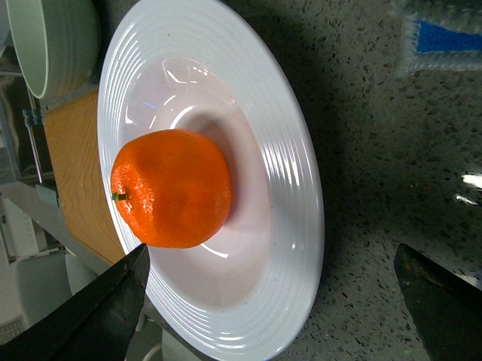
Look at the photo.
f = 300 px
Q1. How far off is the wooden board at (71, 124) from the orange at (171, 182)?
1) 11.0 centimetres 2) 30.3 centimetres 3) 18.3 centimetres
A1. 2

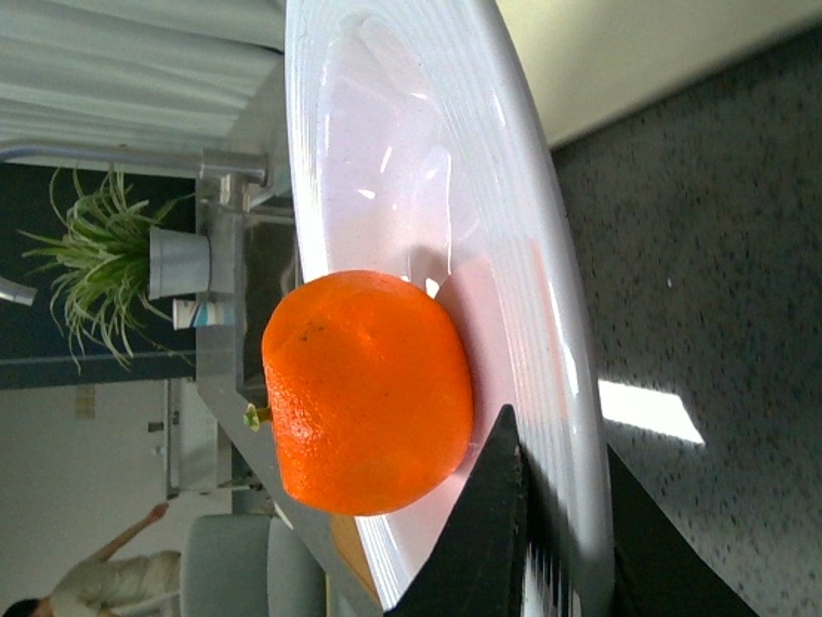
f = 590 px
Q2. How far off is the plate at (423, 171) from the orange at (367, 377)?
1) 6.2 centimetres 2) 10.0 centimetres 3) 3.8 centimetres 4) 2.4 centimetres
A2. 1

